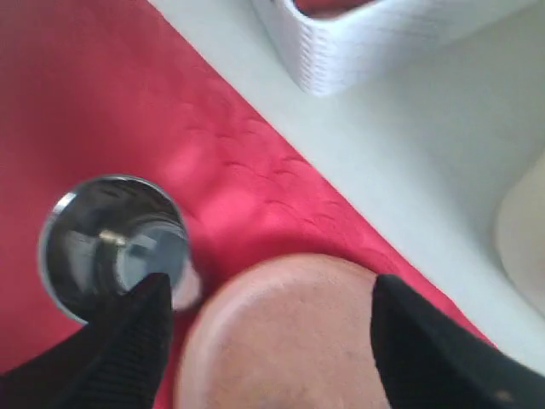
Is the shiny steel cup less than 0.06 m from the gripper's fingertips? Return a boolean.
False
Move the end effector until it points at the round brown plate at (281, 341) — how far in each direction, sideways and vertical? A rough figure will do.
Translate 0.01 m to the right and 0.09 m down.
At what distance from the camera does the round brown plate appear? A rough figure will do.
About 0.24 m.
